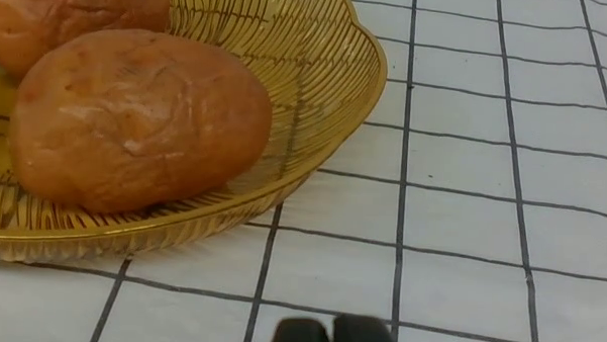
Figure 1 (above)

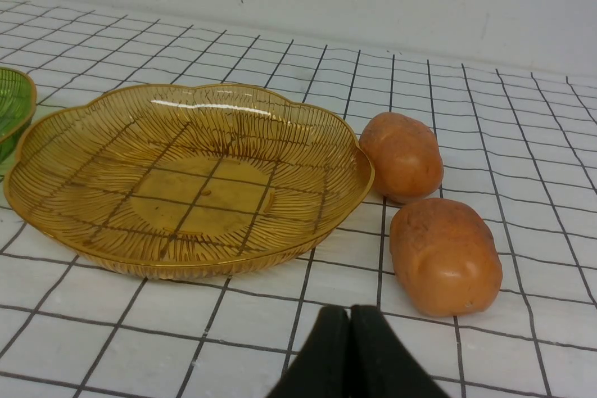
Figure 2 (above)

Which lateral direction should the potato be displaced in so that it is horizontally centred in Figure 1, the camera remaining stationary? Right.
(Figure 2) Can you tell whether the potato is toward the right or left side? Right.
